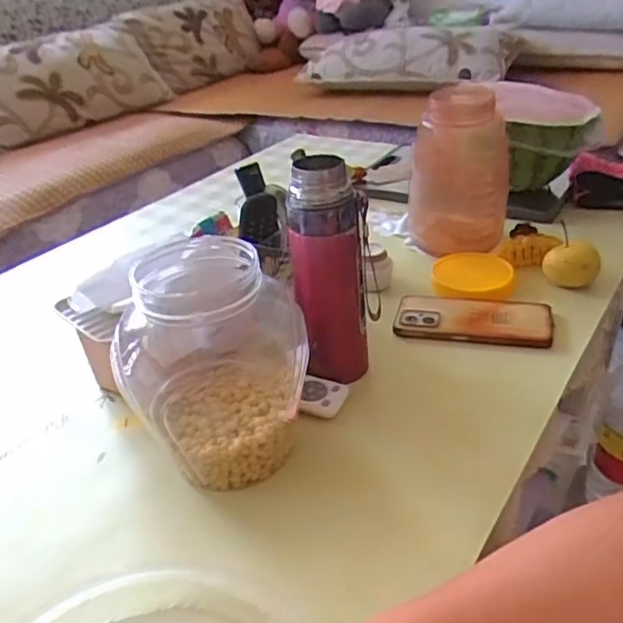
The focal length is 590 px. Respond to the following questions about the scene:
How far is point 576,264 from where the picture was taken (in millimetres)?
674

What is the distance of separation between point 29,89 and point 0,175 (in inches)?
11.74

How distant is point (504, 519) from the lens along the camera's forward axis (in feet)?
1.484

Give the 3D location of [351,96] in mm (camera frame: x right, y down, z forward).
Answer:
(137, -729, 2007)

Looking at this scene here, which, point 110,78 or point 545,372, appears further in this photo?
point 110,78

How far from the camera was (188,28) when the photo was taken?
6.919 feet

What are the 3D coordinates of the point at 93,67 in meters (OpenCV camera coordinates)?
(-0.661, -0.741, 1.798)

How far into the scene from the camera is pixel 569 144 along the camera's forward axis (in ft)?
2.744

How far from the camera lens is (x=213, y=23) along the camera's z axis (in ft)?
7.163

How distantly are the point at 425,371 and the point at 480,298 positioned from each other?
0.444ft

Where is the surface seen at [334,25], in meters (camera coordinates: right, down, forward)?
(0.088, -1.088, 2.256)

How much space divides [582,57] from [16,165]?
1860 mm

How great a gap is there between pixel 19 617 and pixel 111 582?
79mm

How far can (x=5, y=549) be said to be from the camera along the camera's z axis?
46.2 centimetres

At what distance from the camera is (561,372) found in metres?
0.571

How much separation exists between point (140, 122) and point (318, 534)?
1700 mm

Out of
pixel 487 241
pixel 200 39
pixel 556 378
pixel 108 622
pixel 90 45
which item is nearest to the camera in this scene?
pixel 108 622

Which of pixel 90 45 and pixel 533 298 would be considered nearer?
pixel 533 298

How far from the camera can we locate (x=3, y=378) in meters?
0.645

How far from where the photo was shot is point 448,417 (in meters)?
0.544

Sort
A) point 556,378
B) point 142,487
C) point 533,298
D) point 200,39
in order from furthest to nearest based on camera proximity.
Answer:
point 200,39
point 533,298
point 556,378
point 142,487

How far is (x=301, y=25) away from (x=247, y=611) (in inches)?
88.96

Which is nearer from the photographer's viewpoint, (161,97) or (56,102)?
(56,102)
